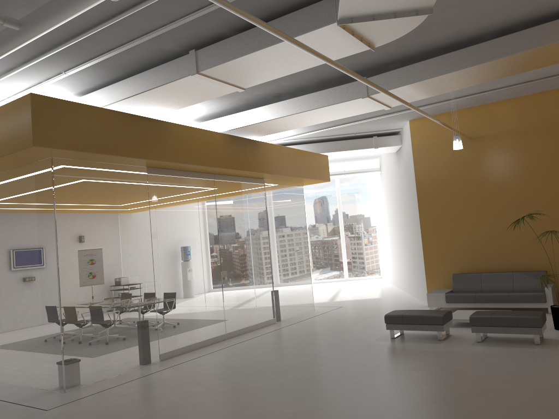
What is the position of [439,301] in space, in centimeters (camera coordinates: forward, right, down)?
(1039, 344, 197)

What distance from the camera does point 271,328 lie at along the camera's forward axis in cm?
1032

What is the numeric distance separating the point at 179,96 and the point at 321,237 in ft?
43.8

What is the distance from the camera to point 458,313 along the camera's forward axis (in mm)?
9300

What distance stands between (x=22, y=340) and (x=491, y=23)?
8095 millimetres

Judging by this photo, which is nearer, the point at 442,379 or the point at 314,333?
the point at 442,379

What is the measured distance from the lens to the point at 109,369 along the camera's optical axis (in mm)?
7261

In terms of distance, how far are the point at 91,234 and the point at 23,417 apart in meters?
2.59

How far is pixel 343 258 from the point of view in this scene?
19712 millimetres

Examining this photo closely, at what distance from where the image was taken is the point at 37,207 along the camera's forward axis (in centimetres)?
703

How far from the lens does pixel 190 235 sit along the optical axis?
29.5 ft

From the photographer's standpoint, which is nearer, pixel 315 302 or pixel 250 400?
pixel 250 400

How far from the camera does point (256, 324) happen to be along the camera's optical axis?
10.3 meters

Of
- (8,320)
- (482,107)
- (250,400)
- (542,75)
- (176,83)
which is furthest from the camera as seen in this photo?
(482,107)

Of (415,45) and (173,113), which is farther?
(173,113)

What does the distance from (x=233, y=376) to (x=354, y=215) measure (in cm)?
1374

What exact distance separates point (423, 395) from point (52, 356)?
197 inches

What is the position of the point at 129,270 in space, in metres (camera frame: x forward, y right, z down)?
(7.76, -2.41, 0.98)

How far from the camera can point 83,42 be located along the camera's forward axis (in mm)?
6065

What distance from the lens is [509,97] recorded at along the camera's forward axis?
10488mm

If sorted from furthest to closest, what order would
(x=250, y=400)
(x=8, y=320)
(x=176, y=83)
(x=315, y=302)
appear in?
(x=315, y=302)
(x=8, y=320)
(x=176, y=83)
(x=250, y=400)

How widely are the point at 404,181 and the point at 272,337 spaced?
19.9ft

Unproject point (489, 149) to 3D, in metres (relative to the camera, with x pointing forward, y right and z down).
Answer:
(10.82, 4.70, -1.34)
